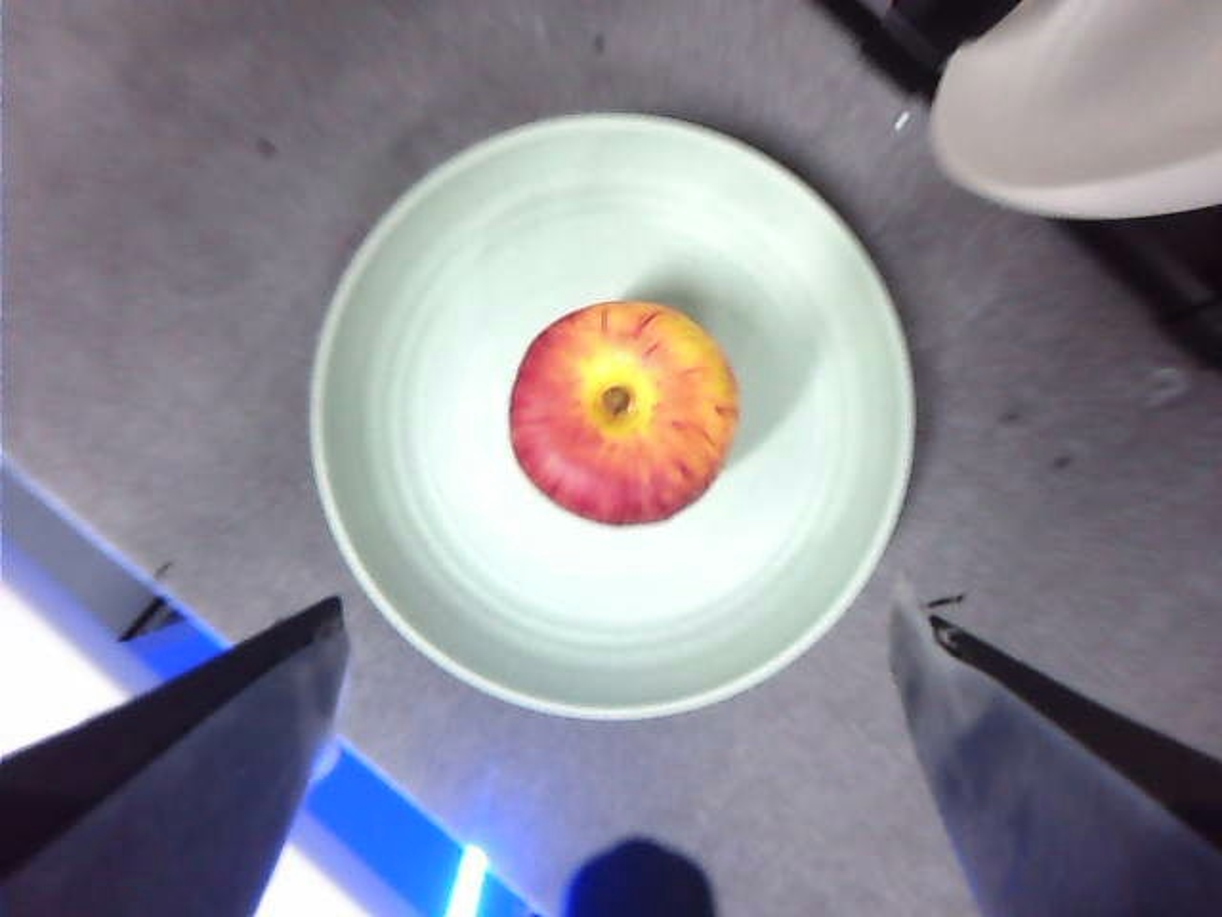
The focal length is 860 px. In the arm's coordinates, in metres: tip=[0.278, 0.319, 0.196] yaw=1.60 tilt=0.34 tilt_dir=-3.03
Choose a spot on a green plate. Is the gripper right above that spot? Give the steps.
Green plate: pixel (802, 518)
Where the gripper would land: (634, 531)
Offset right in the picture ≈ 0.059 m
Offset up in the picture ≈ -0.001 m
Picture right, in the arm's axes = (cos(yaw), sin(yaw)) = (cos(1.60), sin(1.60)) = (-0.029, 1.000)
Picture up, in the arm's axes = (-sin(yaw), cos(yaw)) = (-1.000, -0.029)
Move = offset right × picture right + offset up × picture up = 0.059 × (-0.029, 1.000) + (-0.001) × (-1.000, -0.029) = (-0.001, 0.059) m
Goal = tip + move = (0.278, 0.319) + (-0.001, 0.059) = (0.277, 0.378) m
Distance to move = √((-0.001)² + 0.059²) = 0.059 m
Lined up (within 0.02 m)? 0.059 ≥ 0.02, so no
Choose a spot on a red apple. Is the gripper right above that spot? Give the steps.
Red apple: pixel (625, 411)
Where the gripper would land: (634, 531)
Offset right in the picture ≈ -0.003 m
Offset up in the picture ≈ 0.035 m
Picture right, in the arm's axes = (cos(yaw), sin(yaw)) = (cos(1.60), sin(1.60)) = (-0.029, 1.000)
Picture up, in the arm's axes = (-sin(yaw), cos(yaw)) = (-1.000, -0.029)
Move = offset right × picture right + offset up × picture up = -0.003 × (-0.029, 1.000) + 0.035 × (-1.000, -0.029) = (-0.035, -0.004) m
Goal = tip + move = (0.278, 0.319) + (-0.035, -0.004) = (0.243, 0.315) m
Distance to move = √((-0.035)² + (-0.004)²) = 0.035 m
Lined up (within 0.02 m)? 0.035 ≥ 0.02, so no
